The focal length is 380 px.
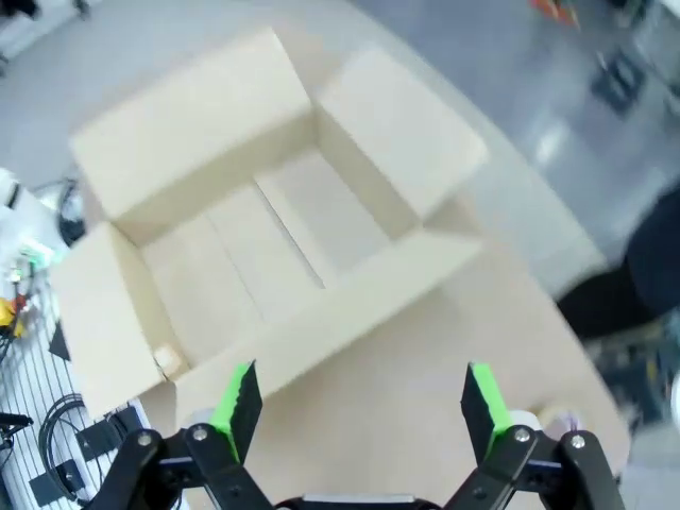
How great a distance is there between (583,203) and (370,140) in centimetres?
168.0

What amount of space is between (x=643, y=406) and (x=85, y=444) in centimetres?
159.8

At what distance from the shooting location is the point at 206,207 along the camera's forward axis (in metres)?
0.581

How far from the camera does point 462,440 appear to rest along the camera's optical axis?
0.448m

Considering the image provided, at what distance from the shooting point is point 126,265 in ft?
1.504

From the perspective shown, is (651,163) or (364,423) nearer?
(364,423)

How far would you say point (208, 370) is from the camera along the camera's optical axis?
0.386 meters

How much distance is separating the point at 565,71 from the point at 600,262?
4.816 feet

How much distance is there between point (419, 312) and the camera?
0.519 meters

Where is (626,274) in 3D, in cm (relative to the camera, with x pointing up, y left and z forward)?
(-2.6, -75.2, 79.8)

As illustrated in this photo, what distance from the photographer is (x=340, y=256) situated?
0.549m

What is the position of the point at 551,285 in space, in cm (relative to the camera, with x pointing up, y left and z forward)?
(-9.0, -92.5, 148.2)

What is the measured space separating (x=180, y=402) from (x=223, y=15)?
2758 mm

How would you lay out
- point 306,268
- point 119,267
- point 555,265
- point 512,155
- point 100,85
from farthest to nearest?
point 100,85 > point 512,155 > point 555,265 > point 306,268 > point 119,267

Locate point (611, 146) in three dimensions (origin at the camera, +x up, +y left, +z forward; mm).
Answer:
(721, -1652, 1814)

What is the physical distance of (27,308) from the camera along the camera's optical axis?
65.8cm

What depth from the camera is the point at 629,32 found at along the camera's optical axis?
8.144 feet

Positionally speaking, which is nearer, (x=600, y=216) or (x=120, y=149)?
(x=120, y=149)

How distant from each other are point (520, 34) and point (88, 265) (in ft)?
9.691

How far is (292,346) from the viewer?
37.1cm

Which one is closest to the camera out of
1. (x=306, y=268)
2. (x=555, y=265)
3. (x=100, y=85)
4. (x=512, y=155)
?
(x=306, y=268)

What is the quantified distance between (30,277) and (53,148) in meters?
1.736

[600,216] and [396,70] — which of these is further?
[600,216]
